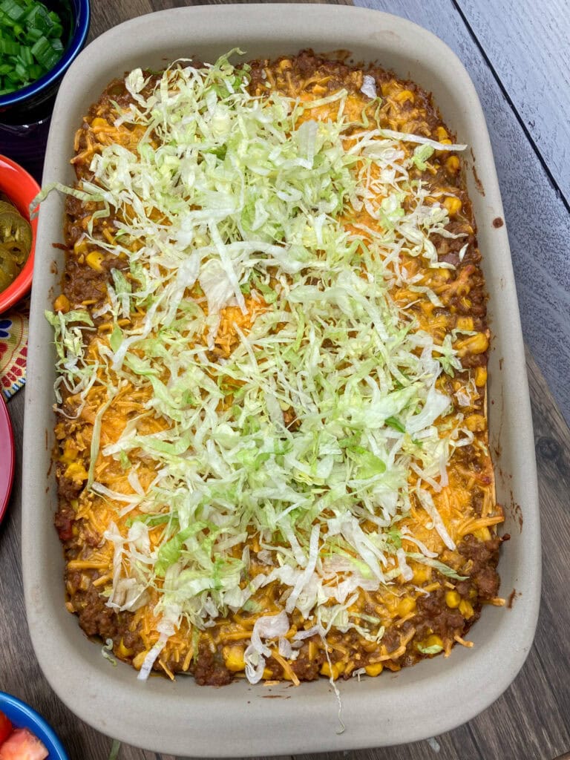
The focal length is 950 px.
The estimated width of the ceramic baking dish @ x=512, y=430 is 9.5 inches.
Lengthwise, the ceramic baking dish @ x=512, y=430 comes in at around 14.2 inches.
